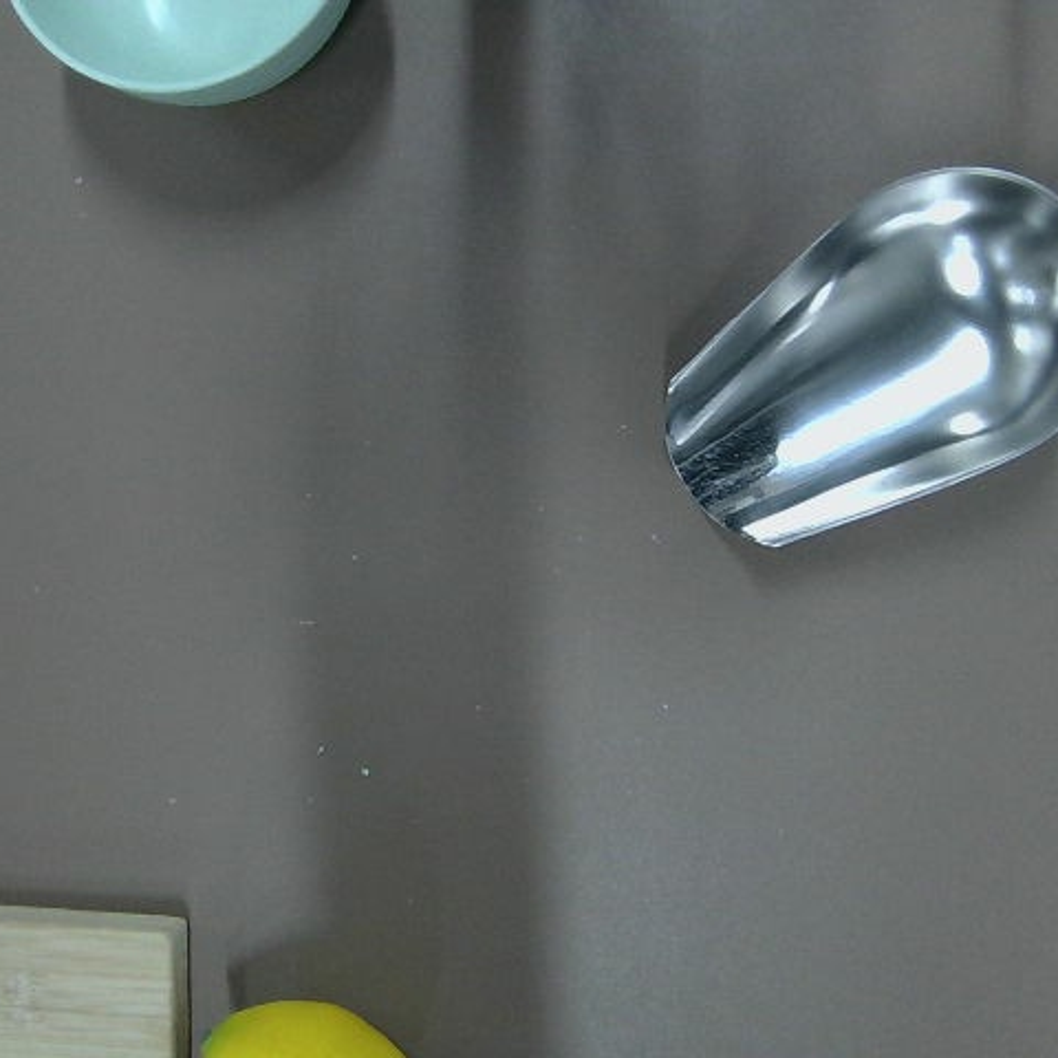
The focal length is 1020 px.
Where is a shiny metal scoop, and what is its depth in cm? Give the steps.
Position in the image: (942, 331)
Opposite edges: (889, 187), (1001, 461)
Size in the image = √((1001 - 889)² + (461 - 187)²) = 296 px
Physical size ≈ 9.9 cm
Distance = focal length · physical size / size in the image = 1020 · 9.9 / 296 = 34.1 cm
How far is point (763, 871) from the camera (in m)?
0.376
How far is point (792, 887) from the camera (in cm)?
37.5
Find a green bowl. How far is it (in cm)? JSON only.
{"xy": [192, 54], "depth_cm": 39.6}
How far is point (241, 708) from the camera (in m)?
0.402
